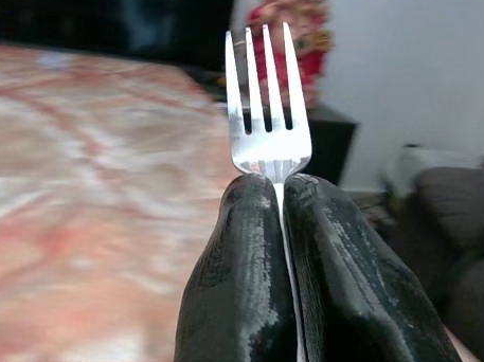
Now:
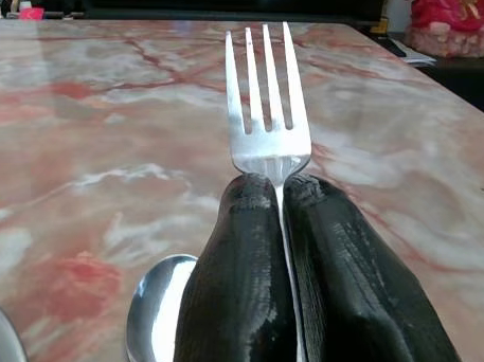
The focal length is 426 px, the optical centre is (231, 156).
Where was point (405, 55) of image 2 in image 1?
hidden
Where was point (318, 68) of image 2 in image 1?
[130, 95]
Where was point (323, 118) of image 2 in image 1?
[112, 128]
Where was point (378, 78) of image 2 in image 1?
[177, 107]
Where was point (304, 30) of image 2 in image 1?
[135, 67]
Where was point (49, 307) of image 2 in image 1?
out of view
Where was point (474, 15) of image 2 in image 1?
hidden
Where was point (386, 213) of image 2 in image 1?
[125, 187]
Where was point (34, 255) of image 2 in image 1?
out of view
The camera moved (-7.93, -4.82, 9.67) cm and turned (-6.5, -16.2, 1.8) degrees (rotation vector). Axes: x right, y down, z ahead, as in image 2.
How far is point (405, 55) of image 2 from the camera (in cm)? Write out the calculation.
Match in image 1: hidden, so can't triangulate
Depth by eye ≈ 103.4 cm
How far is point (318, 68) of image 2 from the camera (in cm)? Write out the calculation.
Match in image 1: (130, 95)
Lens distortion: small
Without the rotation = (130, 95) rotated by (6.5, 16.2, -1.8) degrees = (249, 48)
Disparity in x = 249 - 318 = -69 px
Pixels from centre = 249 - 231 = 18 px
Depth = (focal length * move right - pixels from centre * move ahead) / disparity = (426 * (-7.93) - 18 * 9.67) / (-69) = (-3378.18 - 174.06) / (-69) = -3552.24 / (-69) = 51.5 cm
